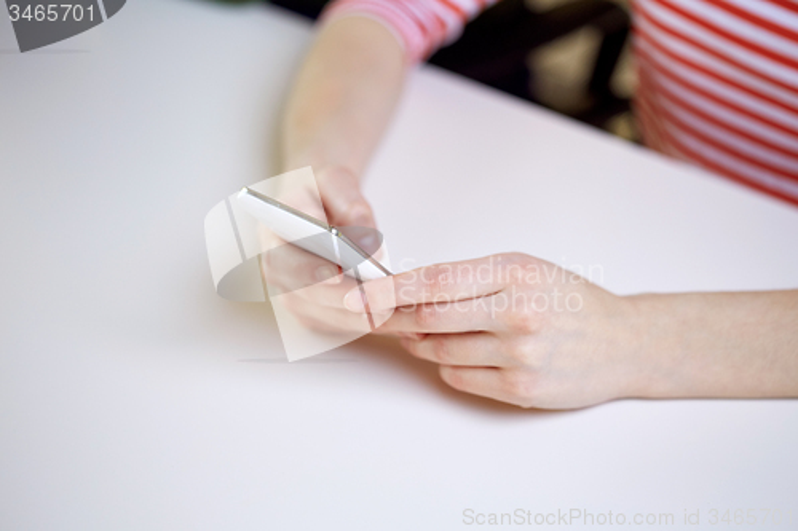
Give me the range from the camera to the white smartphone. 65.4 cm
